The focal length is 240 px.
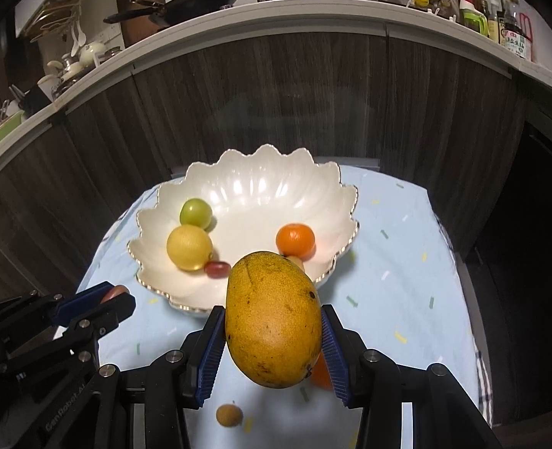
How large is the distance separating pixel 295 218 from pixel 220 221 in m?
0.113

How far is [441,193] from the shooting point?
1.819ft

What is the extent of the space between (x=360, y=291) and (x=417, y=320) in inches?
2.88

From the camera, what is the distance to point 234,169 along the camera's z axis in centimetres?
37.6

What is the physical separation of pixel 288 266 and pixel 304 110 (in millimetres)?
466

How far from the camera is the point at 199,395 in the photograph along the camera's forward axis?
59 mm

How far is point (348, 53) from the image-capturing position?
1.229ft

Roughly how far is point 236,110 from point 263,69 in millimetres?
120

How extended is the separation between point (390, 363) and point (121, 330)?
0.301 metres

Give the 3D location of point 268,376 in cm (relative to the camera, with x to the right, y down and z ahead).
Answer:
(-0.3, 6.4, 8.5)

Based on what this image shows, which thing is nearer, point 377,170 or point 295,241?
point 295,241

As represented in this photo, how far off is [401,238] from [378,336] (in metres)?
0.143

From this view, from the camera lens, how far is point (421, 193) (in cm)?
33.1

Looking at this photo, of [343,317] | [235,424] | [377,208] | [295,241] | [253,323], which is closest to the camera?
[253,323]

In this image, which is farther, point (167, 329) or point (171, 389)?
point (167, 329)

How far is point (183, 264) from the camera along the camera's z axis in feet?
0.861

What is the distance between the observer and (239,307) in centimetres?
10.3

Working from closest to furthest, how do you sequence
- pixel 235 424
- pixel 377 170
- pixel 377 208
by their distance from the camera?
pixel 235 424 < pixel 377 208 < pixel 377 170

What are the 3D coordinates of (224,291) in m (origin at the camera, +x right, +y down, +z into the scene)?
(-0.059, 0.076, 0.258)

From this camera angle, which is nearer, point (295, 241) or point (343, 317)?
point (343, 317)

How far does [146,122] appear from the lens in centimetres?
53.6

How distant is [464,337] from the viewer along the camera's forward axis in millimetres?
166

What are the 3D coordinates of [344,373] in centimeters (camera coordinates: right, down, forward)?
(2.4, 5.0, 6.6)
